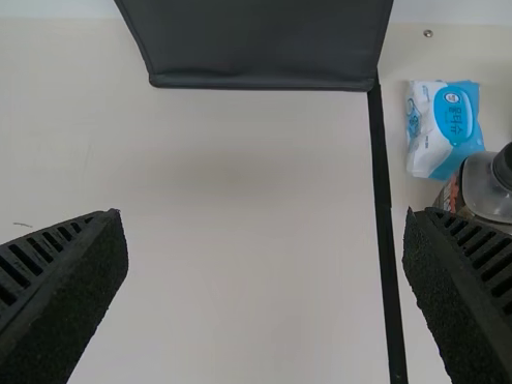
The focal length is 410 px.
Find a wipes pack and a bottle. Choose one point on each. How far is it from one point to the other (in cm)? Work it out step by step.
Wipes pack: pixel (444, 133), depth ≈ 45.6 cm
Bottle: pixel (492, 188), depth ≈ 33.5 cm
Offset in the image plane ≈ 6.5 cm
Depth offset = 45.6 − 33.5 = 12.1 cm
Total distance = √(offset in the image plane² + depth offset²) = √(6.5² + 12.1²) = 13.7 cm
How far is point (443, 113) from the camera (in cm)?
46.6
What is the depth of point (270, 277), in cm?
43.8
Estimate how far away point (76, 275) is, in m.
0.09
